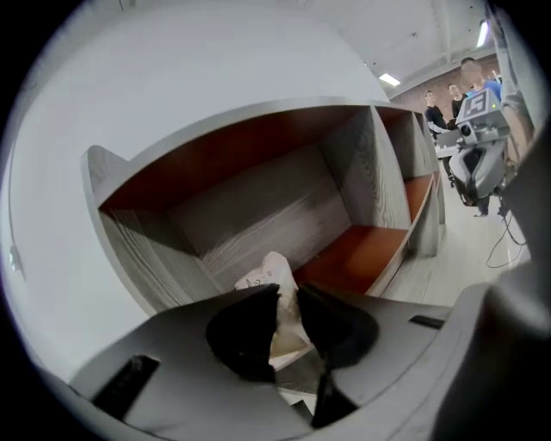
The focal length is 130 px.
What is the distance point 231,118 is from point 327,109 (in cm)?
9.9

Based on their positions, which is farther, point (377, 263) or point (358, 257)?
point (358, 257)

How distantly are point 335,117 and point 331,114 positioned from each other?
0.016 m

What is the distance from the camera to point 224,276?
0.623ft

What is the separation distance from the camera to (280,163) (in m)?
0.219

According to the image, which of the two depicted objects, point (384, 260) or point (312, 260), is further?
point (312, 260)

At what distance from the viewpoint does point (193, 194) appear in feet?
0.542

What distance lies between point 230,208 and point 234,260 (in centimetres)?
8.4

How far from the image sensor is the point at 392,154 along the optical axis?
0.143 metres

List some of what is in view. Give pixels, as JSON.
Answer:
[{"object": "pack", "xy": [269, 270]}]

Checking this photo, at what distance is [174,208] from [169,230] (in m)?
0.044

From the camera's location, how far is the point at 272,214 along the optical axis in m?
0.216

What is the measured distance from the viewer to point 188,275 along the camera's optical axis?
0.126 metres

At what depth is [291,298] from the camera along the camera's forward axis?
0.099m

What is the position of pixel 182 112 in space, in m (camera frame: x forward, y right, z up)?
(0.157, -0.178, 0.187)

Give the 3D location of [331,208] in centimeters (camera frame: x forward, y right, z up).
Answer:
(26.2, 10.3, 1.8)

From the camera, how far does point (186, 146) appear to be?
7.0 cm

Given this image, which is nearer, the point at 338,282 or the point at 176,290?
the point at 176,290
